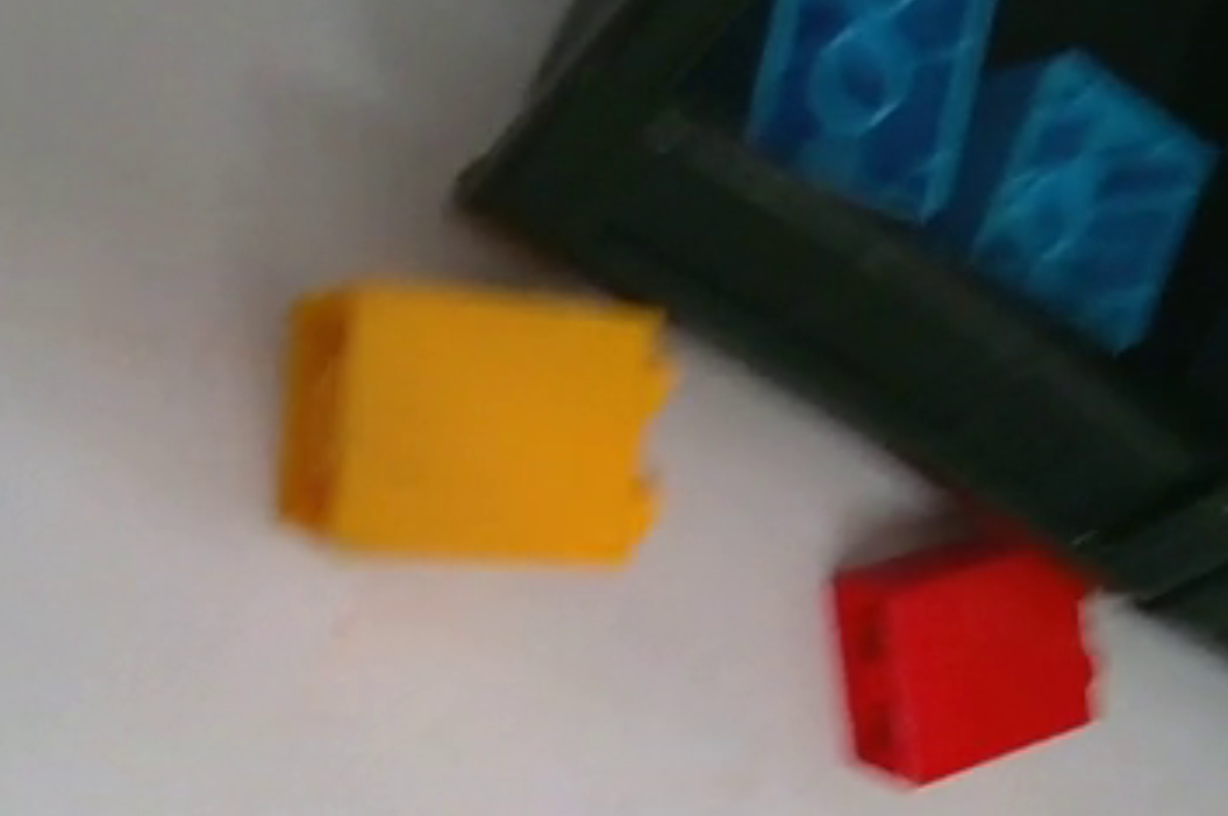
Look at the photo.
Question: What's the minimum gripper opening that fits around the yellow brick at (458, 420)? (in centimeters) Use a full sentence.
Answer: A grasp on the yellow brick at (458, 420) requires a jaw opening of about 3.1 cm.

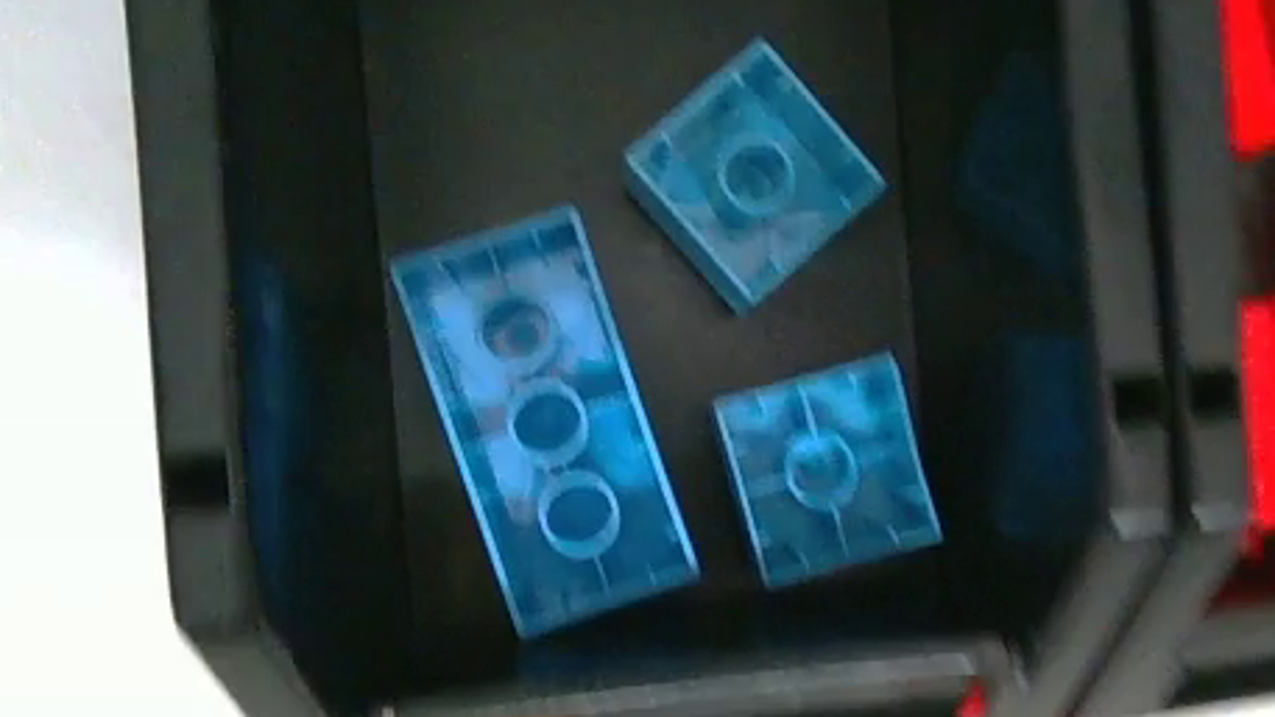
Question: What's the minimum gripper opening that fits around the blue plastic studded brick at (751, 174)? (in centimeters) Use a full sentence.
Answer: A grasp on the blue plastic studded brick at (751, 174) requires a jaw opening of about 3.3 cm.

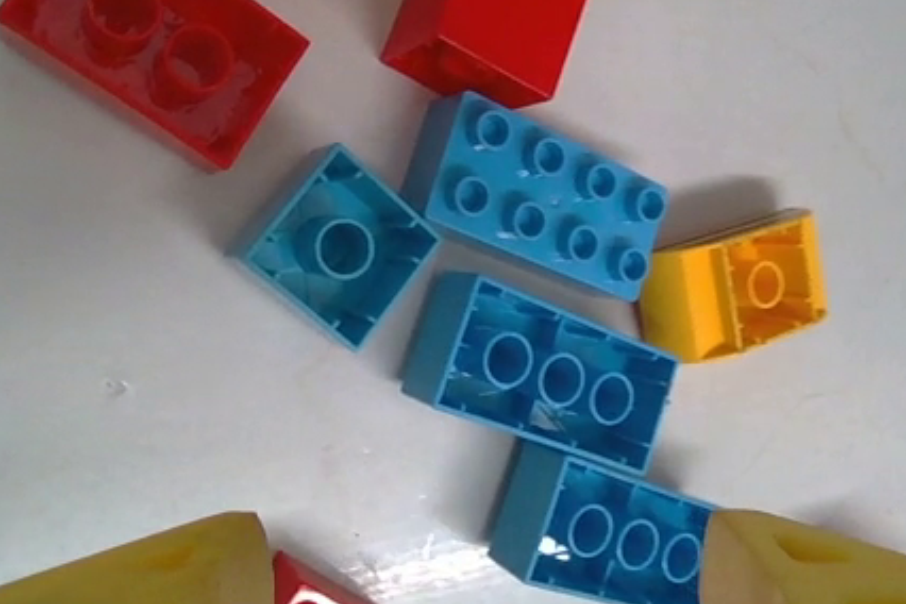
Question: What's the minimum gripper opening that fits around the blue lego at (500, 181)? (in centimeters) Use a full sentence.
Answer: A grasp on the blue lego at (500, 181) requires a jaw opening of about 3.0 cm.

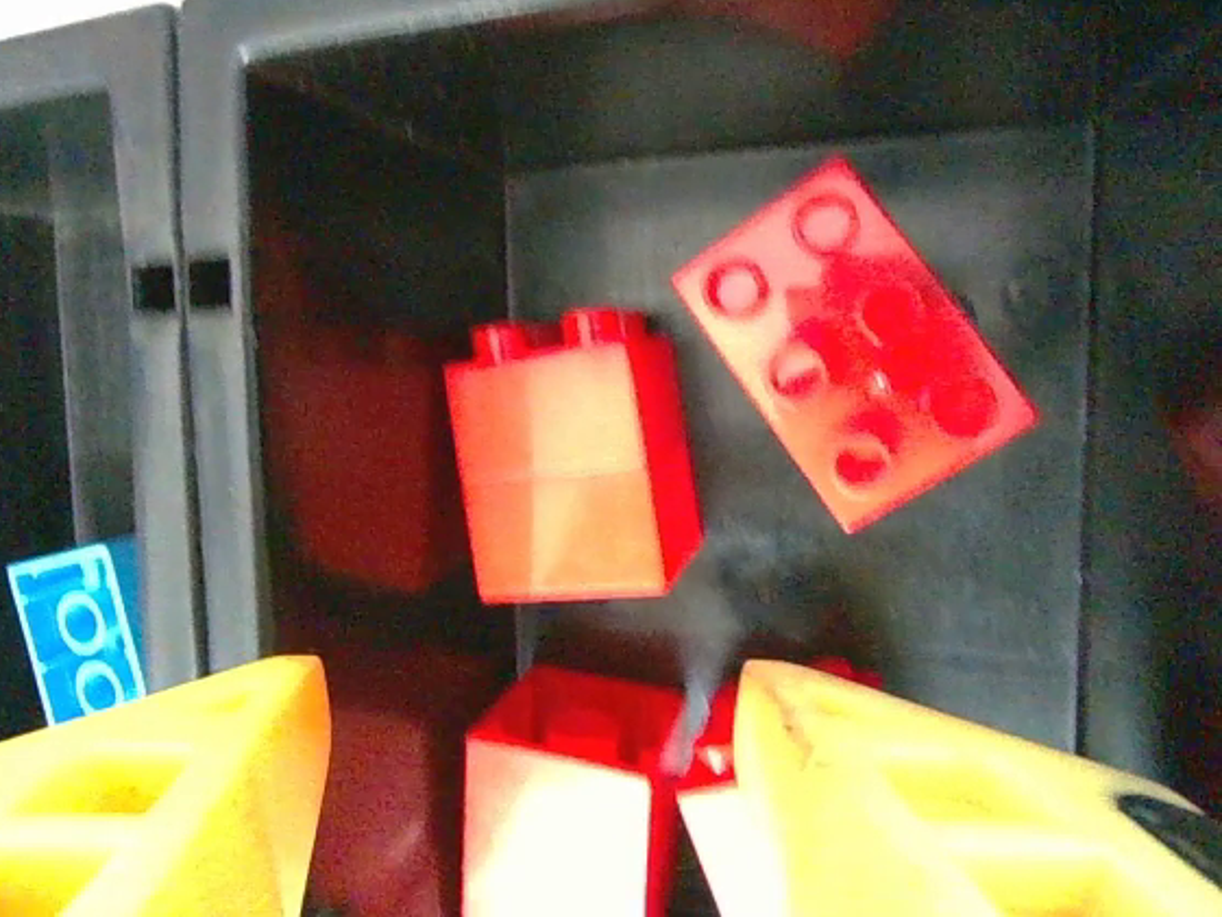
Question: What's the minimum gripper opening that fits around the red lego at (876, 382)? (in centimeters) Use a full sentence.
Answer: A grasp on the red lego at (876, 382) requires a jaw opening of about 3.1 cm.

